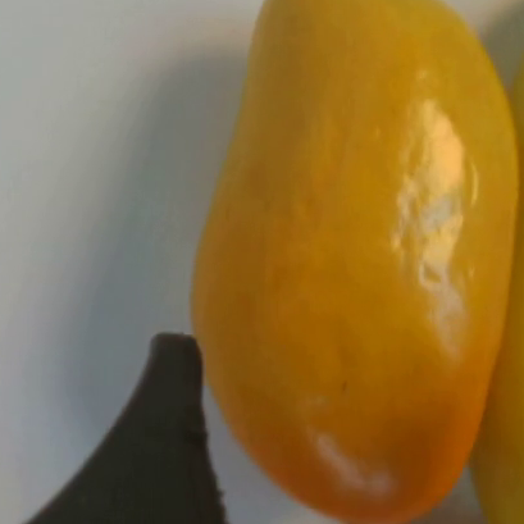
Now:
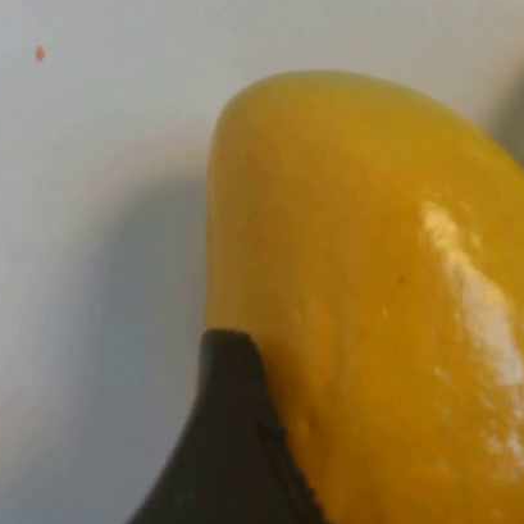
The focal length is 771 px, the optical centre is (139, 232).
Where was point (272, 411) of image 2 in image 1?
on the gripper
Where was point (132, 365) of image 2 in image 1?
[165, 203]
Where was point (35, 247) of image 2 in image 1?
[98, 102]
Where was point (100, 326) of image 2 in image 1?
[144, 170]
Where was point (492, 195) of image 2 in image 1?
[464, 67]
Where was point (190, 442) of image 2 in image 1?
on the gripper
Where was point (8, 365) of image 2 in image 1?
[66, 192]
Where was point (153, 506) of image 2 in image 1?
on the gripper
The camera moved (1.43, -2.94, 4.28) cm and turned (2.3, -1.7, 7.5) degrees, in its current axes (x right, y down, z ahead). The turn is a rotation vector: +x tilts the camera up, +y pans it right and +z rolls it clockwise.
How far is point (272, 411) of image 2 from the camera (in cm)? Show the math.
Match in image 1: it moves with the camera, so can't triangulate
Depth ≈ 8.7 cm
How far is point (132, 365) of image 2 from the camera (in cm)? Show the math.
Match in image 1: (165, 203)
Lens distortion: small
Without the rotation = (165, 203) rotated by (-2.3, 1.7, -7.5) degrees = (186, 229)
Shift in y = 229 − 365 = -136 px
Pixels from centre = 229 − 232 = -3 px
Depth = (focal length × move down − pixels from centre × move ahead) ÷ shift = (771 × (-2.94) − (-3) × 4.28) ÷ (-136) = (-2266.74 − (-12.84)) ÷ (-136) = -2253.9 ÷ (-136) = 16.6 cm
